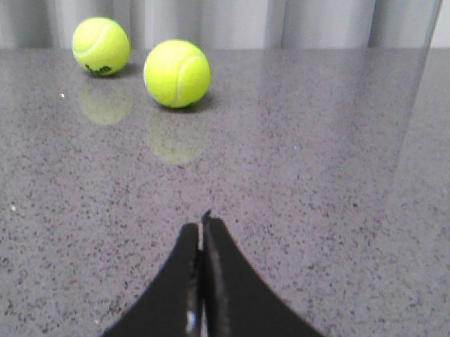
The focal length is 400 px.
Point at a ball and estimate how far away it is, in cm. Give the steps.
Location: (177, 73)
Endpoints: (177, 39), (177, 107)
Apparent span = 107 - 39 = 68 px
Physical span ≈ 6.5 cm
Distance = focal length × physical span / apparent span = 400 × 6.5 / 68 = 38.2 cm
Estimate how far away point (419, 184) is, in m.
0.300
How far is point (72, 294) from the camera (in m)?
0.199
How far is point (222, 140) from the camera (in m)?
0.353
